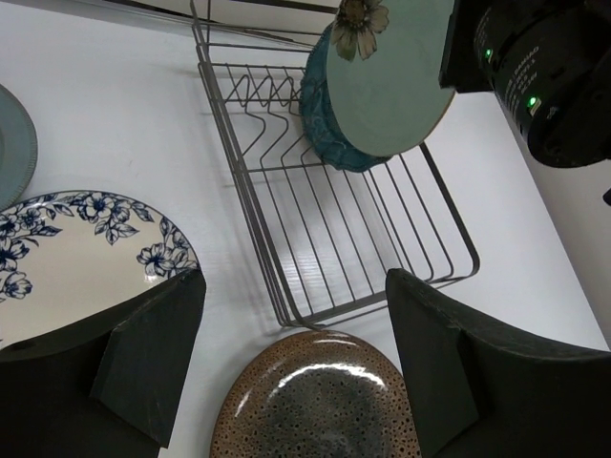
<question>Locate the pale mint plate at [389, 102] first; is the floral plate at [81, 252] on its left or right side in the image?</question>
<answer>left</answer>
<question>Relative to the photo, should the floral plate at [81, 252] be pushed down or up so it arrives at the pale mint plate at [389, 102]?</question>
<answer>up</answer>
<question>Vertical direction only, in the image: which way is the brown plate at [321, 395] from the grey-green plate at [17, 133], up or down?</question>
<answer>down</answer>
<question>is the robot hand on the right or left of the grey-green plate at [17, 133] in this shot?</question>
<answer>right</answer>
